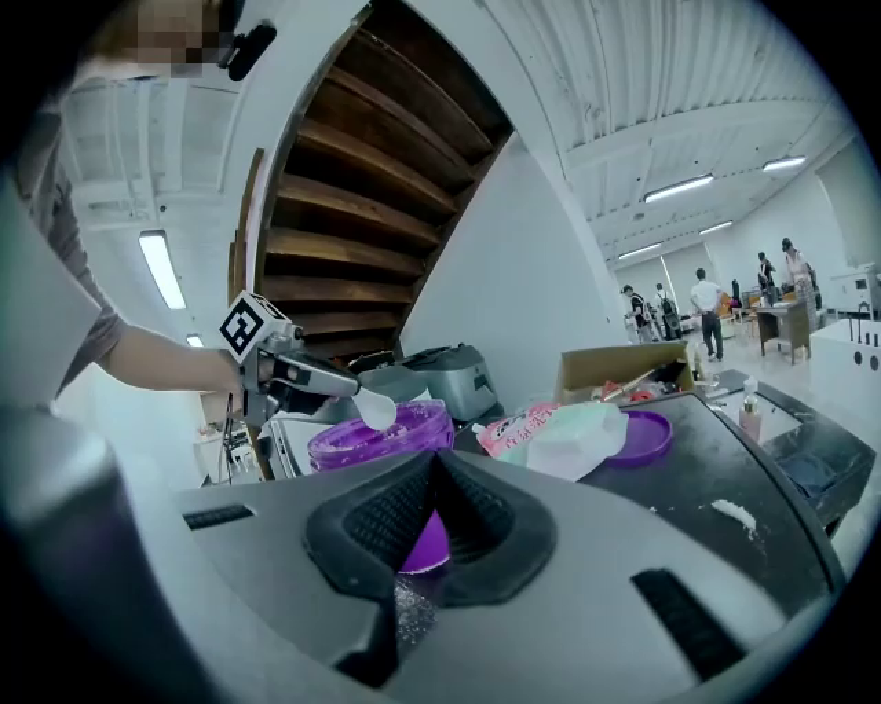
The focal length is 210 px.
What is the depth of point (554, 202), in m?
1.098
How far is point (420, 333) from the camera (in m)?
1.837
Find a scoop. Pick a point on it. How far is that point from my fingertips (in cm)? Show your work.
Where the fingertips would meet: pixel (431, 446), depth ≈ 10.7 cm
Scoop: pixel (375, 406), depth ≈ 25.4 cm
Forward = object depth − fingertip depth = 25.4 − 10.7 = 14.7 cm
Right of the fingertips ≈ -8.2 cm
Down from the fingertips ≈ 2.0 cm
Total distance = √(forward² + right² + down²) = √(14.7² + (-8.2)² + 2.0²) = 17.0 cm
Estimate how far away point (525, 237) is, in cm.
123.4
